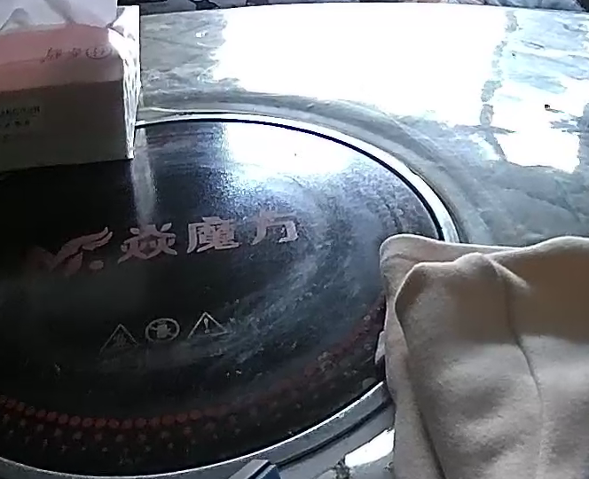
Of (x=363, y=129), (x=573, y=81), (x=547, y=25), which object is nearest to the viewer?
(x=363, y=129)

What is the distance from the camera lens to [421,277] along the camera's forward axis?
19.1 centimetres

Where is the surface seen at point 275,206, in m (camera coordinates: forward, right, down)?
(0.288, -0.008, -0.014)

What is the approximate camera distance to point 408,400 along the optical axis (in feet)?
0.57

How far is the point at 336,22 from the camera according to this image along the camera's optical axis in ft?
1.67

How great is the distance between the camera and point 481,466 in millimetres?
141

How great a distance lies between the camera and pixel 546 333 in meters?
0.18

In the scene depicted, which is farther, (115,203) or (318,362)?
(115,203)

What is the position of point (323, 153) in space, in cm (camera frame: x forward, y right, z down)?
(32.9, 1.4, -4.3)

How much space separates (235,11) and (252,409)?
425 millimetres

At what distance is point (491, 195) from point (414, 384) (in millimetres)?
140

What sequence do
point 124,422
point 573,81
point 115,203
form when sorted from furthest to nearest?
1. point 573,81
2. point 115,203
3. point 124,422

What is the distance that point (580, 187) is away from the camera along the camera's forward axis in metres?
0.29

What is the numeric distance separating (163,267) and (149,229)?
2.9 cm

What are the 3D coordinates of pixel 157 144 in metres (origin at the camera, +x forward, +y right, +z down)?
(0.341, -0.073, -0.050)

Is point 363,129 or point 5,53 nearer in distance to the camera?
point 5,53

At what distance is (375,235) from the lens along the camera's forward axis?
0.884ft

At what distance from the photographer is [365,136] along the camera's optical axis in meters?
0.34

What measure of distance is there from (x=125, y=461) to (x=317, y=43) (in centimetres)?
35.4

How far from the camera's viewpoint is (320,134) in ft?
1.13

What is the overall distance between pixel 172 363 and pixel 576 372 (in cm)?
12.6

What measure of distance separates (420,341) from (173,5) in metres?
1.48

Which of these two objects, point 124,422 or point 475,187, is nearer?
point 124,422
